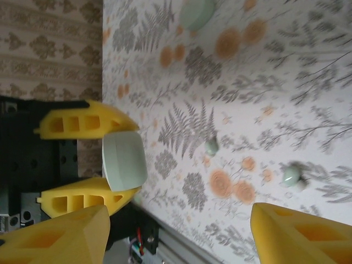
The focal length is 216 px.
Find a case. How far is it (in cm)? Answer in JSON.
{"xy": [124, 160], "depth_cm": 13.4}
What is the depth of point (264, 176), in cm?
25.3
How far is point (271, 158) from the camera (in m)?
0.24
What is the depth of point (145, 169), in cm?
14.1
